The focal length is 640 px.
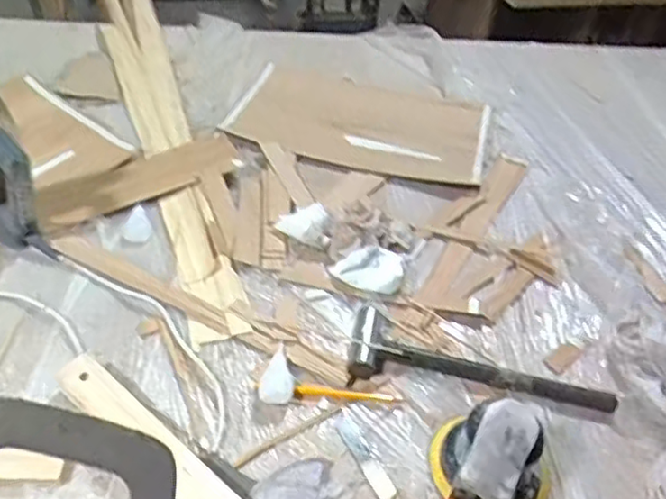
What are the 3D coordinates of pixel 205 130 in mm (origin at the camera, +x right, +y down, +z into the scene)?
(-213, -200, 1074)

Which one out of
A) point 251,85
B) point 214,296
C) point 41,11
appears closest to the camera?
point 214,296

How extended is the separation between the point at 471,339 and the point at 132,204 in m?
0.498

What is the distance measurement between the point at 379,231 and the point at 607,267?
301 millimetres

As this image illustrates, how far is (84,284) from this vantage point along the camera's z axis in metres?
0.778

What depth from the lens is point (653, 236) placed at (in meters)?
0.943

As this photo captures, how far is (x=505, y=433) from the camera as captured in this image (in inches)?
22.33

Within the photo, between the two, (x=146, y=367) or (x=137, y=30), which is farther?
(x=137, y=30)

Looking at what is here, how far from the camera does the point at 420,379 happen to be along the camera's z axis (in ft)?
2.342

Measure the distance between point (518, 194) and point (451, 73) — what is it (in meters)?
0.454

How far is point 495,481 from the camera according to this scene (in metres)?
0.545

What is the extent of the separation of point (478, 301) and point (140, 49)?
886 millimetres

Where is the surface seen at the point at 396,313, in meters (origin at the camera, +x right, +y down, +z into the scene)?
(0.078, 0.079, 0.790)

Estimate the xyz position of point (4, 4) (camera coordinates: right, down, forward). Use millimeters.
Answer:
(-1000, -746, 1950)

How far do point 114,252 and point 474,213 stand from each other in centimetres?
51.3

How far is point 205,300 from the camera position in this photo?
30.60 inches

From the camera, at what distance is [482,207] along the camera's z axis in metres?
0.971

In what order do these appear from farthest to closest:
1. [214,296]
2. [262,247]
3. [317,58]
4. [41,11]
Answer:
[41,11], [317,58], [262,247], [214,296]

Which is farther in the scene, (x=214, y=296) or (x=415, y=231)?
(x=415, y=231)

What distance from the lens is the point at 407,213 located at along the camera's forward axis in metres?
0.956

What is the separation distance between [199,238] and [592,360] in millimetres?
513

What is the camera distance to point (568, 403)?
27.52 inches
